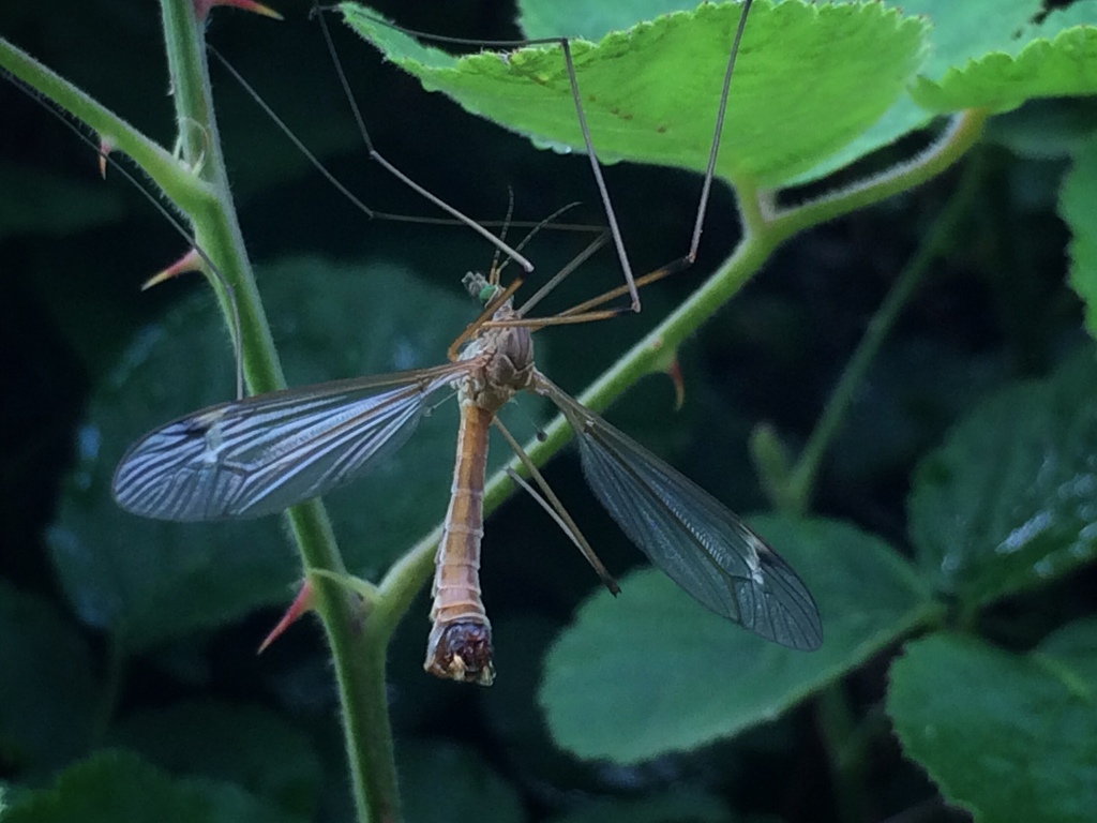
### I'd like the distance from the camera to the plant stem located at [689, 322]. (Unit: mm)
89 millimeters.

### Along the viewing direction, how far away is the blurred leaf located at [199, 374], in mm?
120 millimeters from the camera.

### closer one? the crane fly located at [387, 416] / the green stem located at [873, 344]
The crane fly is the nearer one.

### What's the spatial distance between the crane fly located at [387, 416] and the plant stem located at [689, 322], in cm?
Somewhere around 2.0 centimeters.

